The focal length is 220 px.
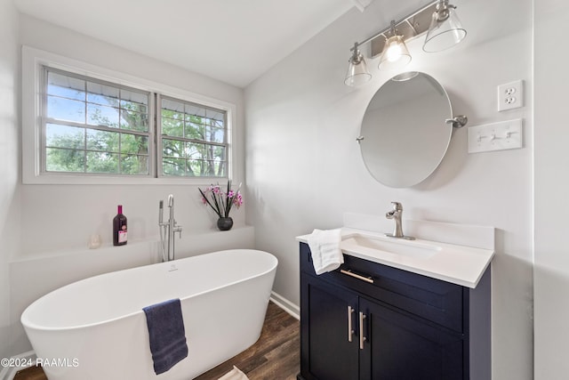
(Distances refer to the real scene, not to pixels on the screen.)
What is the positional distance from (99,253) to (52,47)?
68.6 inches

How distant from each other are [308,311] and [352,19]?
2106mm

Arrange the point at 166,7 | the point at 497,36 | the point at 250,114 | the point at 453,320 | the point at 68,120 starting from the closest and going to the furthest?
the point at 453,320 < the point at 497,36 < the point at 166,7 < the point at 68,120 < the point at 250,114

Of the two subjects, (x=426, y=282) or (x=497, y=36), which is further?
(x=497, y=36)

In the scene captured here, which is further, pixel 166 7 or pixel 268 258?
pixel 268 258

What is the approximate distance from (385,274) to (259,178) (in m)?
1.91

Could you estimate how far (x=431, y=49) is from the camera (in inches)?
48.1

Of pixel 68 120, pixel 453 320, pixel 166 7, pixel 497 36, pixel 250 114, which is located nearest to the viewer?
pixel 453 320

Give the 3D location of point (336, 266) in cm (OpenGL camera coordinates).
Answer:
(27, -40, -115)

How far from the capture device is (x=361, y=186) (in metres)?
1.62

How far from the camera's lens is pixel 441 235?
1229 millimetres

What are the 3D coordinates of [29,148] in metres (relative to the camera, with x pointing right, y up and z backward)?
(-1.99, 0.33, -1.72)

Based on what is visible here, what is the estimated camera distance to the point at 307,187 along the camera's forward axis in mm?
2049

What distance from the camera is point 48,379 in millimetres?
1248

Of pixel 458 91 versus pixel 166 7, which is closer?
pixel 458 91

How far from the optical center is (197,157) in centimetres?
269

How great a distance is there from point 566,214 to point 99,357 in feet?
7.36

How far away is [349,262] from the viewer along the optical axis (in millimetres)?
1167

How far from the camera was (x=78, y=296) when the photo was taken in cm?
160

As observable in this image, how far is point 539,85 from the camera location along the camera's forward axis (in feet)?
3.10

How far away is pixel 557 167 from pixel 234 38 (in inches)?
91.0

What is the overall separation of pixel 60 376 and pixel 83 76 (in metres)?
2.28

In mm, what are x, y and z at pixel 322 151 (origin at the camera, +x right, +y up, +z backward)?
(327, 331, -1901)
